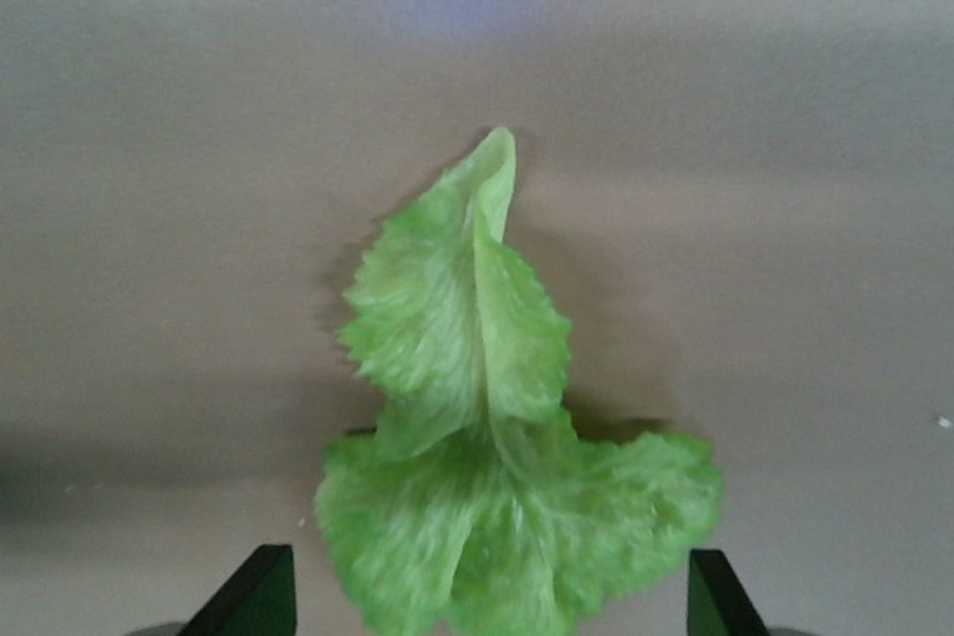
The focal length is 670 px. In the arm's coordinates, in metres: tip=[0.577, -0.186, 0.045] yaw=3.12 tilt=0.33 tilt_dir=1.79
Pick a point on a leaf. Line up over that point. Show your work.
Leaf: pixel (477, 423)
Spot straight below the gripper: (492, 470)
Error right in the picture ≈ -0.003 m
Error up in the picture ≈ 0.017 m
Picture right, in the arm's axes = (cos(yaw), sin(yaw)) = (cos(3.12), sin(3.12)) = (-1.000, 0.022)
Picture up, in the arm's axes = (-sin(yaw), cos(yaw)) = (-0.022, -1.000)
Move = error right · picture right + error up · picture up = -0.003 · (-1.000, 0.022) + 0.017 · (-0.022, -1.000) = (0.003, -0.017) m
Goal = tip + move = (0.577, -0.186) + (0.003, -0.017) = (0.580, -0.203) m
Distance to move = √(0.003² + (-0.017)²) = 0.017 m
Lined up before the move (within 0.02 m)? 0.017 < 0.02, so yes
